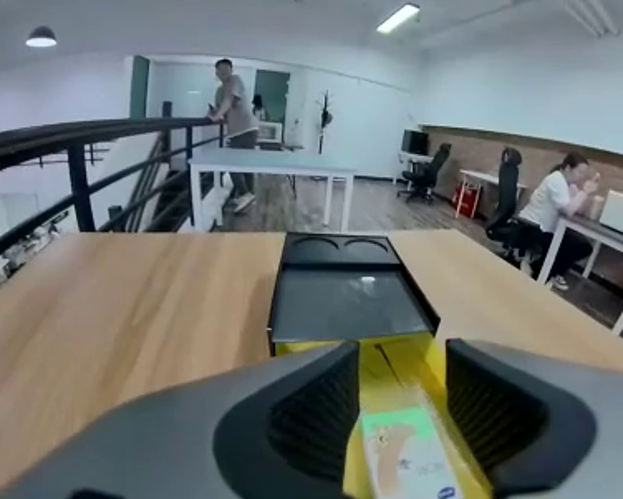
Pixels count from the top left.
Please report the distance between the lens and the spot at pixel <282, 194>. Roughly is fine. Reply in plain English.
Roughly 3.7m from the viewpoint.
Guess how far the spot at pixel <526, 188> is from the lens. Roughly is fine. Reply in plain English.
2.4m.
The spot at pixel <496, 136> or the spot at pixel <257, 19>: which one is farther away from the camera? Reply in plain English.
I'd go with the spot at pixel <257, 19>.
